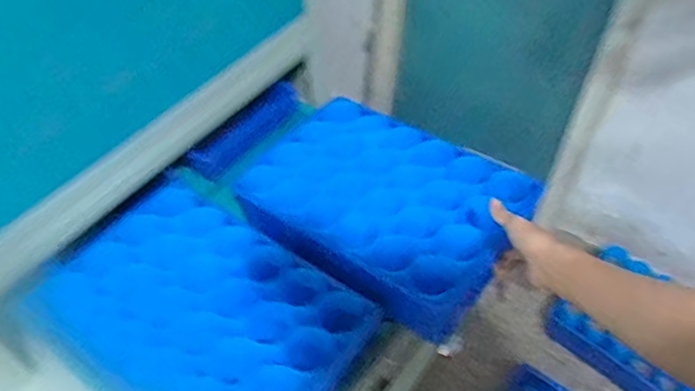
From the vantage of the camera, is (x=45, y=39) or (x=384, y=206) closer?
(x=45, y=39)

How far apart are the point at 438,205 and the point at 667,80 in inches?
25.43

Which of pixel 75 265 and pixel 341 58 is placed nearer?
pixel 75 265

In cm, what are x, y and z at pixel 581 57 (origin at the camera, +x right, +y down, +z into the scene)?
(48.1, -28.3, 117.5)

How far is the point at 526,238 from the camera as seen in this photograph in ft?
2.054

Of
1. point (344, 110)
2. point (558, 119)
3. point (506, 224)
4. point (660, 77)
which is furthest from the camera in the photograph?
point (558, 119)

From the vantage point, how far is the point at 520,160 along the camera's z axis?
1.434 m

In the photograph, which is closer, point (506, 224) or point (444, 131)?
point (506, 224)

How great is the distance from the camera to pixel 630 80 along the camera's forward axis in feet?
3.839

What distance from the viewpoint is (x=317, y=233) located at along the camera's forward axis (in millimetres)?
800

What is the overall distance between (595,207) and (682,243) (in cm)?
21.0

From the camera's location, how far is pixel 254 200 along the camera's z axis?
85.3 cm

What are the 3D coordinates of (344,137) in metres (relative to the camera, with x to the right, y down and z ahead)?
(-0.005, -0.094, 0.920)

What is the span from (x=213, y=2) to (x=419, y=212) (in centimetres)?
42.2

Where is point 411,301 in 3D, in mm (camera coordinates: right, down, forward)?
(82, 135, 733)

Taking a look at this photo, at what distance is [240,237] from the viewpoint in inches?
31.65

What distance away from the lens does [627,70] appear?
45.56 inches

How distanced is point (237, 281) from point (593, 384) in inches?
38.01

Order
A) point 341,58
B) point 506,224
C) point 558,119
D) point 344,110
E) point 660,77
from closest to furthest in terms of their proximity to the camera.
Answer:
point 506,224 → point 344,110 → point 660,77 → point 558,119 → point 341,58

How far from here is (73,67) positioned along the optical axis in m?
0.739

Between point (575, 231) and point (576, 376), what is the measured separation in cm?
38.6

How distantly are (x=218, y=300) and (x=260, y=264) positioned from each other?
2.88 inches

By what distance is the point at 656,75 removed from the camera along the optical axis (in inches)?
44.86
